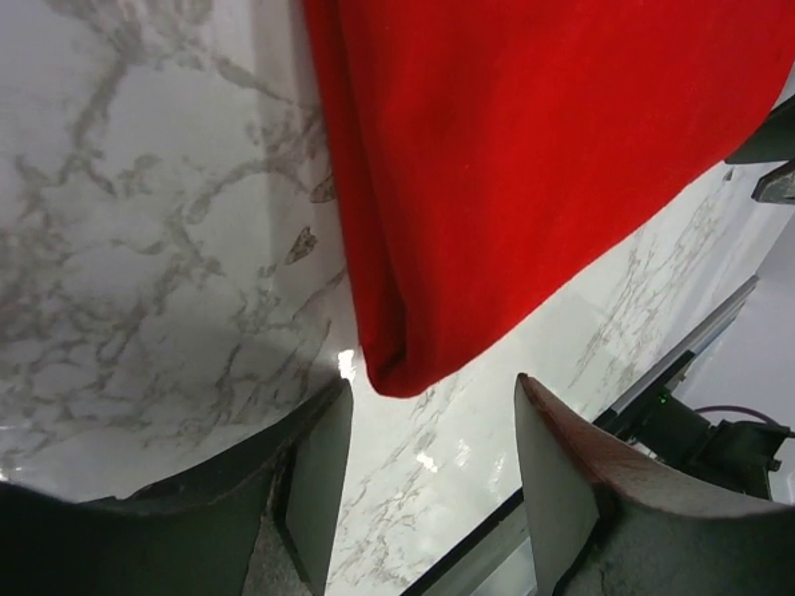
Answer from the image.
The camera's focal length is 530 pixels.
How close are the fingertips to the red t-shirt at (x=535, y=134), distance-wise, in inches? Approx. 2.9 inches.
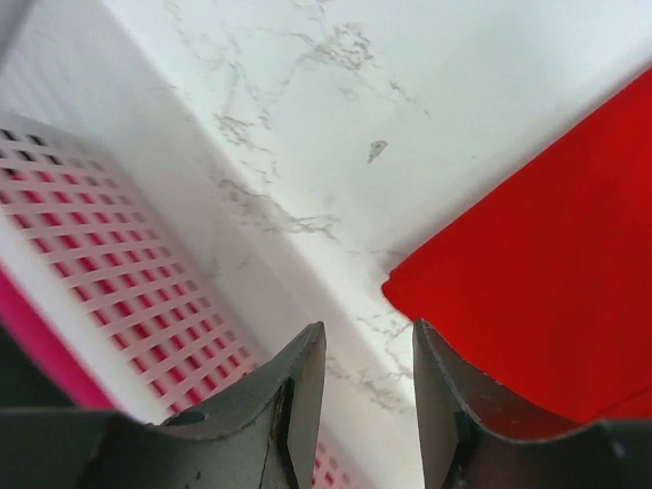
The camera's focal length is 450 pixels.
How close are the fingertips to the basket at (x=115, y=253), distance-wise, in inches? Approx. 4.4 inches.
